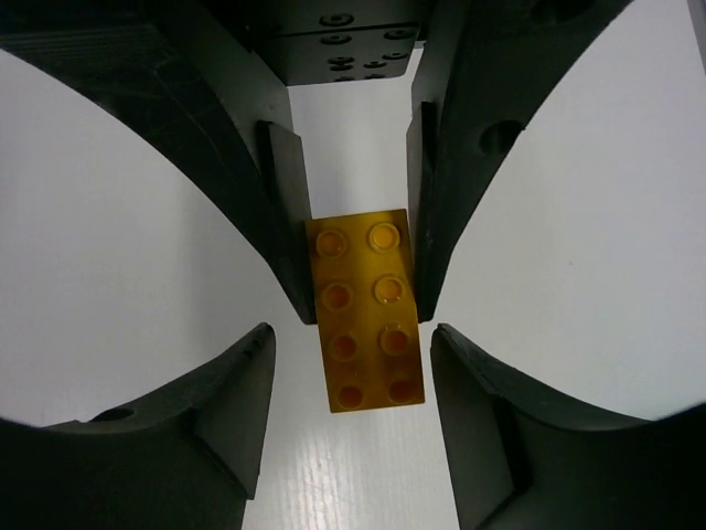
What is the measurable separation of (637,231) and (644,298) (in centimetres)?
5.7

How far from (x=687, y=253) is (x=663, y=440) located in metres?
0.421

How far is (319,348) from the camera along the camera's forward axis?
310 mm

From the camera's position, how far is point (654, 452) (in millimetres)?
43

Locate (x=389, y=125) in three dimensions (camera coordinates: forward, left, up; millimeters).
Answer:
(346, -26, 110)

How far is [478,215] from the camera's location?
347mm

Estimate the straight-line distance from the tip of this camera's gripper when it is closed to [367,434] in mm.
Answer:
185

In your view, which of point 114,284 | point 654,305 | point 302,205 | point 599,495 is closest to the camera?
point 599,495

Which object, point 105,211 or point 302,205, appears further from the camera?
point 105,211

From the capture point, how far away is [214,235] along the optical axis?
308 mm

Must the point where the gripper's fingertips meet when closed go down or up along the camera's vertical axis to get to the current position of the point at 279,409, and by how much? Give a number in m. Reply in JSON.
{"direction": "down", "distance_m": 0.075}

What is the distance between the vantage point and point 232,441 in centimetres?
9.7

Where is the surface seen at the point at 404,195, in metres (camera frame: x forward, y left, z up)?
(0.340, -0.037, 0.053)

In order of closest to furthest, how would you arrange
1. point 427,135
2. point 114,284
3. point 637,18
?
point 427,135, point 114,284, point 637,18

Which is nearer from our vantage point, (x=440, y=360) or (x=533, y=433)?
(x=533, y=433)

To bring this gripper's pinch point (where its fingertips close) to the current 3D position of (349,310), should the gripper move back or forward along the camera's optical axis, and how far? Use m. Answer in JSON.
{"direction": "back", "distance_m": 0.031}

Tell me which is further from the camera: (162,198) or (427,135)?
(162,198)

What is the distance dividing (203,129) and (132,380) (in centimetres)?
26.8

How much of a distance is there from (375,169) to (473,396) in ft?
0.865

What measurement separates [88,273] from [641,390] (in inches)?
16.63

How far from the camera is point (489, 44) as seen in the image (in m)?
0.057

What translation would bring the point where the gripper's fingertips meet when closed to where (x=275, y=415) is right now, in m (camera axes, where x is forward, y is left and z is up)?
(0.149, 0.053, -0.079)

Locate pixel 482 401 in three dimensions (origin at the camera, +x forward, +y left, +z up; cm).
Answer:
(8.9, -2.6, -2.8)

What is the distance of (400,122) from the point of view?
348 millimetres

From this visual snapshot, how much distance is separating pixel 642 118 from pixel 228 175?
43.3 centimetres

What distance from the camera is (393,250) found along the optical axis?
0.118m

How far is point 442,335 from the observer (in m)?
0.133
